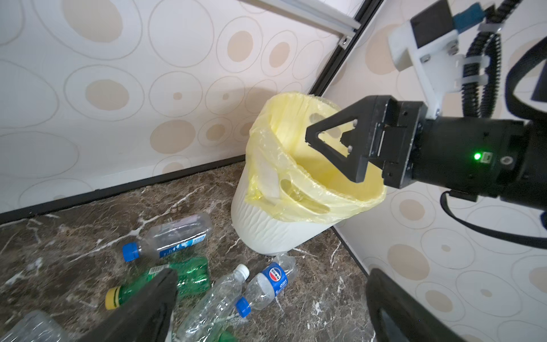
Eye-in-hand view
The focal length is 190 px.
### If the green bottle at (x=194, y=283) is dragged toward the blue-labelled bottle at (x=280, y=273), which side of the green bottle at (x=194, y=283) leads, left or right?
Right

### Seen from the camera, does reaching the green bottle at (x=194, y=283) from its left put the hand between the blue-labelled bottle at (x=280, y=273) and the green bottle at (x=194, y=283)?
No

